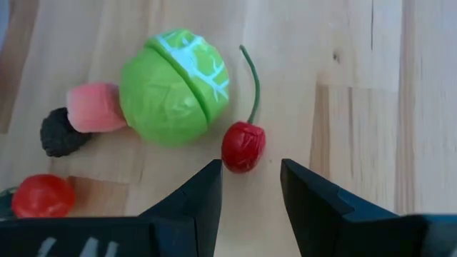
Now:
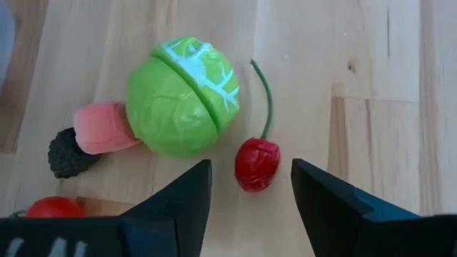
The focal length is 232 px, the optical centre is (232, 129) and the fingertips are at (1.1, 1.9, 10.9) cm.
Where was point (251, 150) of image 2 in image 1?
[238, 133]
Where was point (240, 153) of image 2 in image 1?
[227, 135]
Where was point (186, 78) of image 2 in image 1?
[177, 68]
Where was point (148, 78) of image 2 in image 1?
[140, 68]
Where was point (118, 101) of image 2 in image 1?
[111, 83]
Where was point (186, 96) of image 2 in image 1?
[178, 85]
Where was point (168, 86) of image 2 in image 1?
[160, 75]
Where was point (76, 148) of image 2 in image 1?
[68, 127]
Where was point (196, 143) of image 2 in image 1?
[186, 133]
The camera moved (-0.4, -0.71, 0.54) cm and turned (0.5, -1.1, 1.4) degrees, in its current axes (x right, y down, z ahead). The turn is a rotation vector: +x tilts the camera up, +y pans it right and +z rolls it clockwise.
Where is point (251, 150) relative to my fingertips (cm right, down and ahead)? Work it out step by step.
Match in image 1: (238, 133)
Lens distortion: small
Without the rotation = (238, 133) rotated by (-0.5, 1.1, -1.4) degrees = (243, 135)
Disparity in y = 135 − 150 = -15 px
Pixels from centre = 135 − 129 = 6 px
Depth = (focal length × move down − pixels from centre × move ahead) ÷ disparity = (232 × (-0.71) − 6 × 0.54) ÷ (-15) = (-164.72 − 3.24) ÷ (-15) = -167.96 ÷ (-15) = 11.2 cm
Right of the camera = (x − centre x) × depth ÷ focal length = (251 − 232) × 11.2 ÷ 232 = 0.9 cm
Down from the camera = (y − centre y) × depth ÷ focal length = (150 − 129) × 11.2 ÷ 232 = 1.0 cm
Offset = (right, down, depth) − fingertips = (0.9, 1.0, 11.2) − (1.1, 1.9, 10.9) = (-0.2, -0.9, 0.3) cm
Is that point where the fingertips would close? maybe
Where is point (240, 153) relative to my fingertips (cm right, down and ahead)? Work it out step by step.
Match in image 1: (227, 135)
Lens distortion: small
Without the rotation = (227, 135) rotated by (-0.5, 1.1, -1.4) degrees = (232, 137)
Disparity in y = 137 − 153 = -16 px
Pixels from centre = 137 − 129 = 8 px
Depth = (focal length × move down − pixels from centre × move ahead) ÷ disparity = (232 × (-0.71) − 8 × 0.54) ÷ (-16) = (-164.72 − 4.32) ÷ (-16) = -169.04 ÷ (-16) = 10.6 cm
Right of the camera = (x − centre x) × depth ÷ focal length = (240 − 232) × 10.6 ÷ 232 = 0.4 cm
Down from the camera = (y − centre y) × depth ÷ focal length = (153 − 129) × 10.6 ÷ 232 = 1.1 cm
Offset = (right, down, depth) − fingertips = (0.4, 1.1, 10.6) − (1.1, 1.9, 10.9) = (-0.7, -0.8, -0.3) cm
Is that point where the fingertips would close? yes
